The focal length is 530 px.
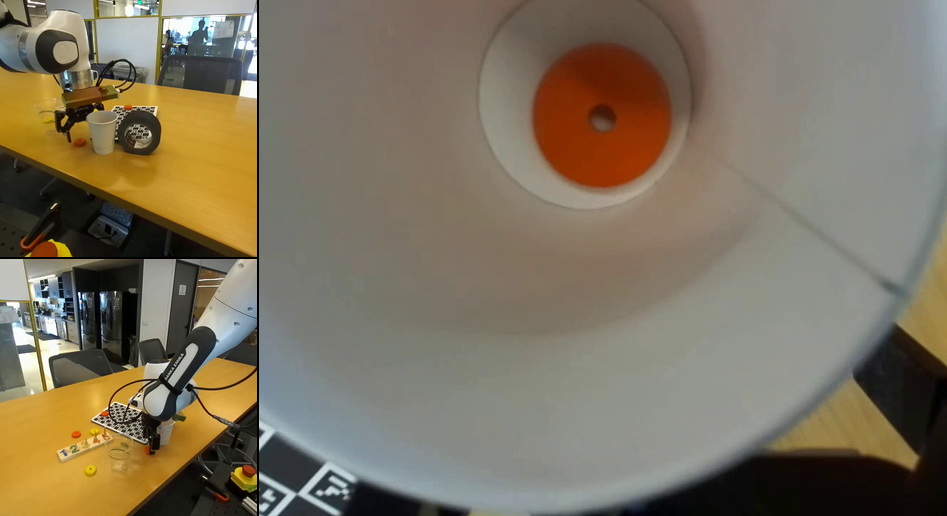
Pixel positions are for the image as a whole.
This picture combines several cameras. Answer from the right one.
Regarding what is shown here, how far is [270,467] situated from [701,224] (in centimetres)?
17.9

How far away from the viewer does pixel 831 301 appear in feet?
0.199

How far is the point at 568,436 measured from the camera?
0.234 ft

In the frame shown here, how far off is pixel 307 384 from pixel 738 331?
2.22 inches

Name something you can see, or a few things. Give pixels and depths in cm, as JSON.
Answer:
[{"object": "white cup", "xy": [516, 373], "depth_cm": 8.3}, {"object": "orange disc", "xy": [602, 153], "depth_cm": 14.7}]

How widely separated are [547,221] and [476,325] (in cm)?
5.7

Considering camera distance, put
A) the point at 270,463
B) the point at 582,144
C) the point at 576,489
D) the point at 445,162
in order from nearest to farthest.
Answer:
the point at 576,489 → the point at 445,162 → the point at 582,144 → the point at 270,463

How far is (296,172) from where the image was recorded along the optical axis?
80 millimetres

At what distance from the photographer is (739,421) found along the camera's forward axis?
0.200 ft

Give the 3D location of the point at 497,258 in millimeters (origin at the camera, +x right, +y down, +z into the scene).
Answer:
(-23, 0, 115)

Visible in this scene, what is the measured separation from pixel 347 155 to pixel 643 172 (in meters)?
0.078

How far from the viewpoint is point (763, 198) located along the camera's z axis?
0.086m

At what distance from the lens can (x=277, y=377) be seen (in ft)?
0.215

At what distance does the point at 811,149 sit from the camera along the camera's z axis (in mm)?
72

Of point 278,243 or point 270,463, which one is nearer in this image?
point 278,243

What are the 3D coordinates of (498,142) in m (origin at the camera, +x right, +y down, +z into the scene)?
(-0.029, -0.033, 0.151)

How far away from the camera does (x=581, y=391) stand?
7.9cm

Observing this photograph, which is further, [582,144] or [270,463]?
[270,463]
